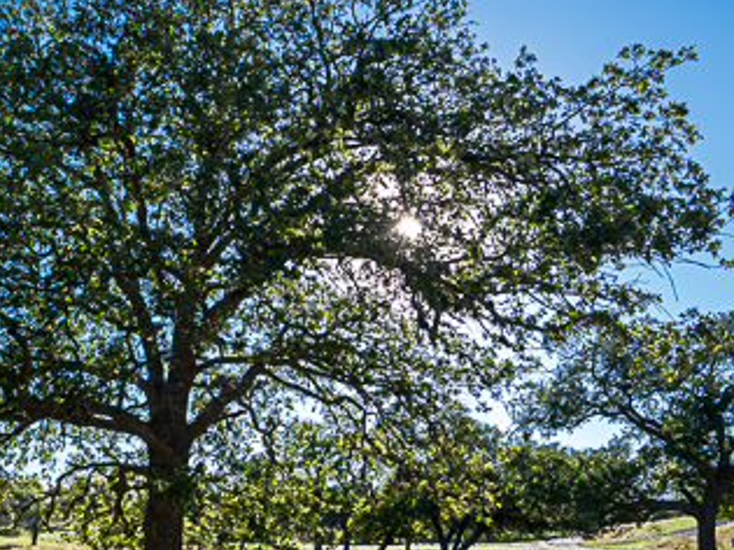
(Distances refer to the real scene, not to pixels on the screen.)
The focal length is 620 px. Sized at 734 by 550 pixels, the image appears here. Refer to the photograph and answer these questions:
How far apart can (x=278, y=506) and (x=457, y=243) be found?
5849mm

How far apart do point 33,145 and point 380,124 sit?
5.45 meters

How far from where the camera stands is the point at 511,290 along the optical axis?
10217 millimetres

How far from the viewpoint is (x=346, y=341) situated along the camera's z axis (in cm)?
964

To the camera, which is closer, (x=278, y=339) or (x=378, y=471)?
(x=278, y=339)

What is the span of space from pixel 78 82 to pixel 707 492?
32763mm

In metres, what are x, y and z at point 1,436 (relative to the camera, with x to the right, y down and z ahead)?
(-6.00, 2.63, 9.04)

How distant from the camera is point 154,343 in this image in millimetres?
9269

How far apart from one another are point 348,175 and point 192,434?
17.4 ft

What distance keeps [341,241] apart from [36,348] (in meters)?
4.58

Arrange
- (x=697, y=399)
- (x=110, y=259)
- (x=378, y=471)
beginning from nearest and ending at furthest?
(x=110, y=259) < (x=378, y=471) < (x=697, y=399)

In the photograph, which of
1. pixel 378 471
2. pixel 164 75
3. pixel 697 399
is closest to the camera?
pixel 164 75

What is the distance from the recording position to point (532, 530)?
125ft

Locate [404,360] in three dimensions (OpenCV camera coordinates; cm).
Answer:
(51, 142, 1053)

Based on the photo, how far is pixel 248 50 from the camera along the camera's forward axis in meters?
10.5

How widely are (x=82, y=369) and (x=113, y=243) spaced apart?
187 centimetres

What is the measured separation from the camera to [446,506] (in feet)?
39.4

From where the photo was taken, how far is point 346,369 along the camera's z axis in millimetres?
10050

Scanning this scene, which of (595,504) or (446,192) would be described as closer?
(446,192)

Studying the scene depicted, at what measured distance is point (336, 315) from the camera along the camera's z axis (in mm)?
10084

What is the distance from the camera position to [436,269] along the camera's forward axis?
371 inches

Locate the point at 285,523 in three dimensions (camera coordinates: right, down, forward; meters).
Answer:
(-1.56, 4.67, 11.29)
